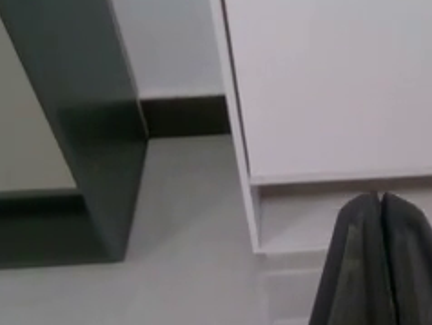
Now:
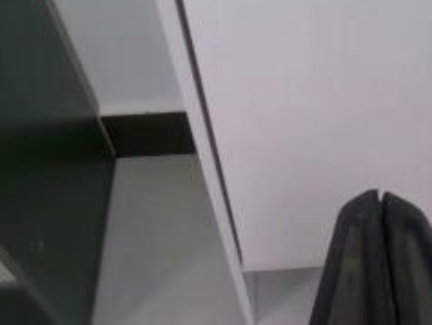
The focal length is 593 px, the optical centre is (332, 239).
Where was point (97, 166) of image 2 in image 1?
[134, 143]
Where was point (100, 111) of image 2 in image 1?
[139, 96]
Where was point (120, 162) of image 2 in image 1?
[152, 141]
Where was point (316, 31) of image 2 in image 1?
out of view
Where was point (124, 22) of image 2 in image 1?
[164, 20]
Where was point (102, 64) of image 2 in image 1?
[145, 56]
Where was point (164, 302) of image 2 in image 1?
[187, 238]
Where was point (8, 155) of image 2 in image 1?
[80, 92]
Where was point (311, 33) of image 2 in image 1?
out of view
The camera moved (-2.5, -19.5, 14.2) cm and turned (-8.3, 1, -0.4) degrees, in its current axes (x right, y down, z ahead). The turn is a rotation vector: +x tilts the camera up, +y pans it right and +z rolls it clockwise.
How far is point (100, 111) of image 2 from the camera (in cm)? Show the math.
Same point in image 1: (139, 96)
Lens distortion: small
Without the rotation = (139, 96) rotated by (8.3, -1, 0.4) degrees = (119, -2)
Disparity in y = -2 - 111 = -113 px
Pixels from centre = -2 - 239 = -241 px
Depth = (focal length * move down - pixels from centre * move ahead) / disparity = (593 * (-19.5) - (-241) * 14.2) / (-113) = (-11563.5 - (-3422.2)) / (-113) = -8141.3 / (-113) = 72.0 cm
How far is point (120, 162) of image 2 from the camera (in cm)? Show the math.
Same point in image 1: (152, 141)
Lens distortion: small
Without the rotation = (152, 141) rotated by (8.3, -1, 0.4) degrees = (135, 48)
Disparity in y = 48 - 162 = -114 px
Pixels from centre = 48 - 239 = -191 px
Depth = (focal length * move down - pixels from centre * move ahead) / disparity = (593 * (-19.5) - (-191) * 14.2) / (-114) = (-11563.5 - (-2712.2)) / (-114) = -8851.3 / (-114) = 77.6 cm
